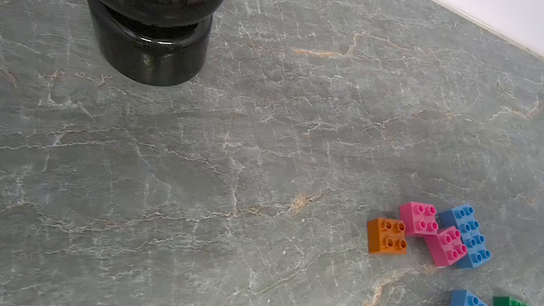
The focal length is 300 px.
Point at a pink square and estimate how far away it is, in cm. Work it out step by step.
Pixel: (416, 213)
Edges: (400, 219), (435, 219)
Size in the image = 435 - 400 = 35 px
True size ~ 3.8 cm
Depth = focal length * true size / size in the image = 300 * 3.8 / 35 = 32.6 cm
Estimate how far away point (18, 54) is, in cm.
22.9
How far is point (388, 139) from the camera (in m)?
0.362
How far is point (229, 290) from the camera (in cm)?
24.1
